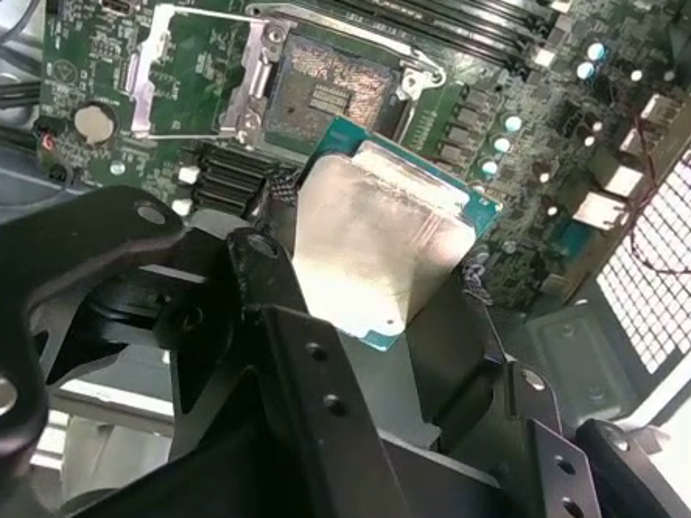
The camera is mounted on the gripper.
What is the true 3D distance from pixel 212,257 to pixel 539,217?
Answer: 279 millimeters
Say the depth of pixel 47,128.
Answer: 313 millimeters
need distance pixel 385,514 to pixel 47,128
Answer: 308 millimeters
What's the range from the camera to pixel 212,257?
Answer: 113 millimeters
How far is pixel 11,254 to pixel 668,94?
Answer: 317 millimeters
